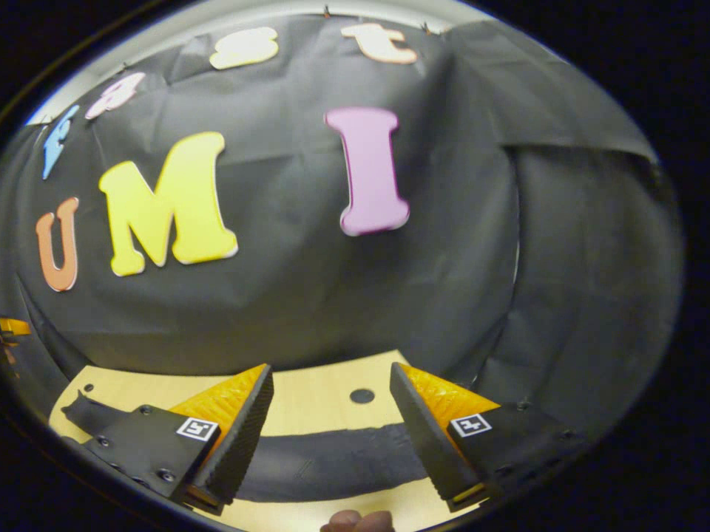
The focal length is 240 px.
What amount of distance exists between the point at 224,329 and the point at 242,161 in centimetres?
42.4

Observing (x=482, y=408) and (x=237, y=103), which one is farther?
(x=237, y=103)

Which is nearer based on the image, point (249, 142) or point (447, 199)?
point (249, 142)

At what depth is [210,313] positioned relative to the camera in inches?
17.66

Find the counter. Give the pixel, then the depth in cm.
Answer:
[313, 403], 40.4 cm

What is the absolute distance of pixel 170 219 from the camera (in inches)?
15.05

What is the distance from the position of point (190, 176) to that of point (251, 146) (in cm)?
14.7

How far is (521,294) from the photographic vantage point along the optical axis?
0.584m

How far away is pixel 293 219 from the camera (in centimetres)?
45.0

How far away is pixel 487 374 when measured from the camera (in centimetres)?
66.1

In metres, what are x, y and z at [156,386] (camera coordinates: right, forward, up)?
(-0.518, 0.385, -0.367)

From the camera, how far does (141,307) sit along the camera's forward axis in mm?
394

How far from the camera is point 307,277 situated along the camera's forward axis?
1.606ft

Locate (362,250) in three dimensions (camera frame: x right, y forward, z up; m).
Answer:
(0.017, 0.508, 0.039)

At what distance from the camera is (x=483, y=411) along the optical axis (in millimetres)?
75

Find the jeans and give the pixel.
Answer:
(328, 462)

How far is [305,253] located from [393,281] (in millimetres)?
216

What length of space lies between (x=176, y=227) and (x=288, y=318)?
34.0 cm
